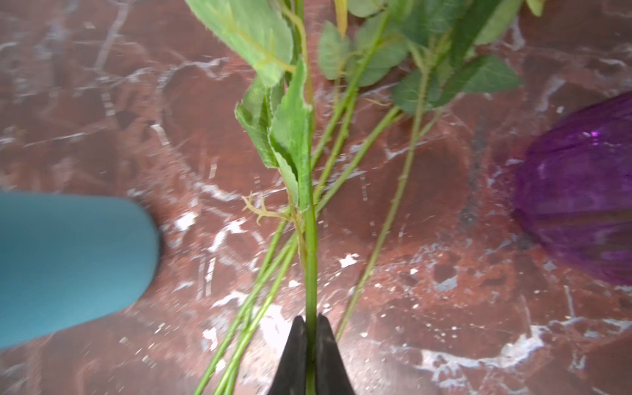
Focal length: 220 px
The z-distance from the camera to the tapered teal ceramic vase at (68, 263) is 0.14 meters.
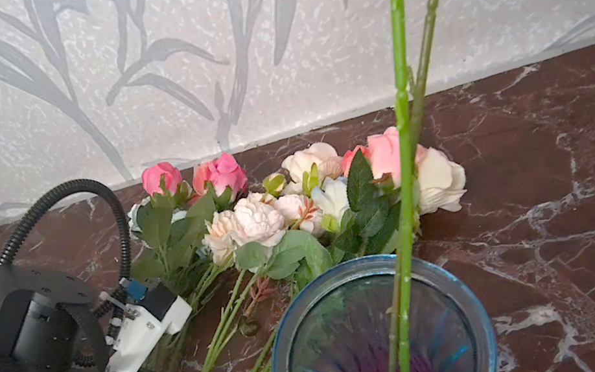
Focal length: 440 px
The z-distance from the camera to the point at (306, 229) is 0.49 meters.
